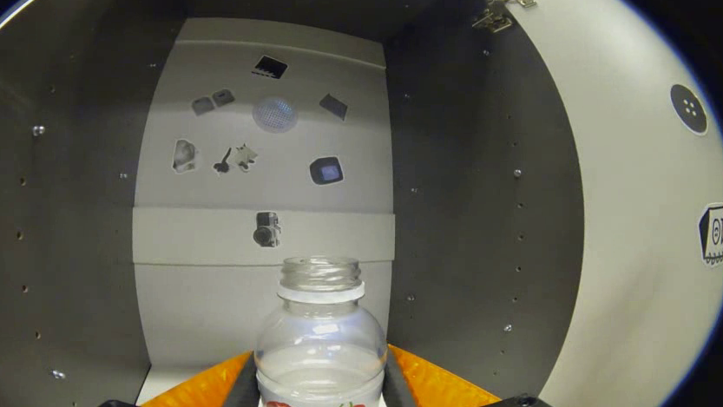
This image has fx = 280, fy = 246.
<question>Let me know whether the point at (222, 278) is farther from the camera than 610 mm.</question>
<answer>No</answer>
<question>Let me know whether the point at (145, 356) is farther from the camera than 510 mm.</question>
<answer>No</answer>
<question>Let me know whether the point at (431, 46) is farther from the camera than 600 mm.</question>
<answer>No</answer>
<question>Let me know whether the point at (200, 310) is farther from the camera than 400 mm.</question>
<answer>No</answer>
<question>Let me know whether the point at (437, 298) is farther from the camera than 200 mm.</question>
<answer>Yes</answer>
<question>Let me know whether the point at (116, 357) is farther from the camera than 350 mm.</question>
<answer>No</answer>
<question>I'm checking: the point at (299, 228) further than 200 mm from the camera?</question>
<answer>Yes</answer>
